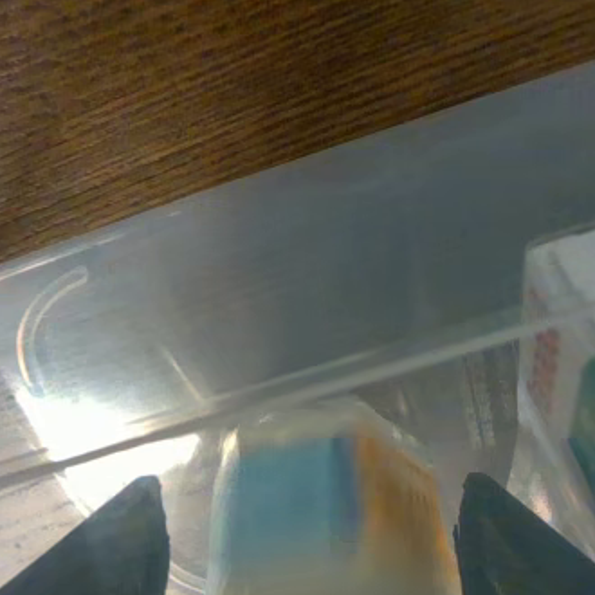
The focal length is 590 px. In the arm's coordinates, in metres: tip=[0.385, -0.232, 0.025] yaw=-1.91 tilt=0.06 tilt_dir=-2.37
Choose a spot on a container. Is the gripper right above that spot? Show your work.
Container: pixel (311, 285)
Going straight down, the gripper lands at: (307, 388)
Offset right in the image: about 0.001 m
Offset up in the image: about 0.025 m
Image right, in the arm's axes = (cos(yaw), sin(yaw)) = (cos(-1.91), sin(-1.91)) = (-0.333, -0.943)
Image up, in the arm's axes = (-sin(yaw), cos(yaw)) = (0.943, -0.333)
Move = offset right * image right + offset up * image up = 0.001 * (-0.333, -0.943) + 0.025 * (0.943, -0.333) = (0.023, -0.009) m
Goal = tip + move = (0.385, -0.232) + (0.023, -0.009) = (0.408, -0.241) m
Distance to move = sqrt(0.023^2 + (-0.009)^2) = 0.025 m
Lined up (within 0.02 m)? 0.025 >= 0.02, so no
